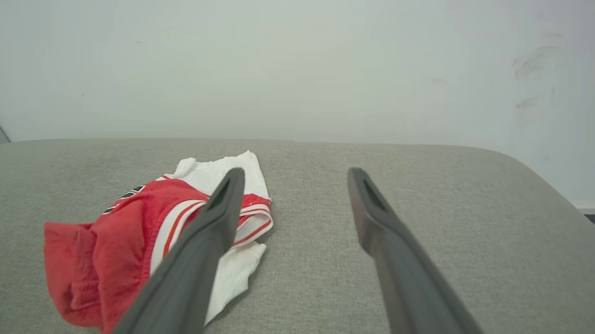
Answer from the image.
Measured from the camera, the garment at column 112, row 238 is 18cm away.
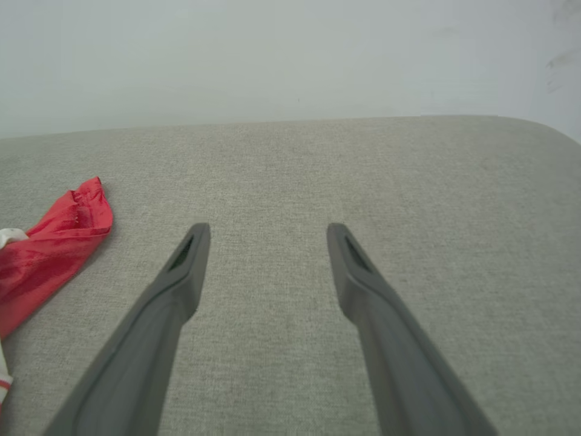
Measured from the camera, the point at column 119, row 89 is 51cm away.
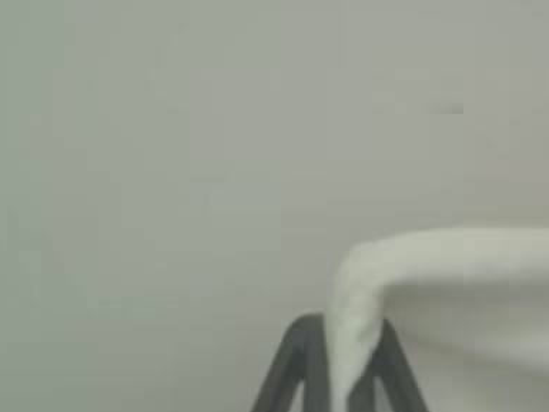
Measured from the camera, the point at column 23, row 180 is 26cm away.
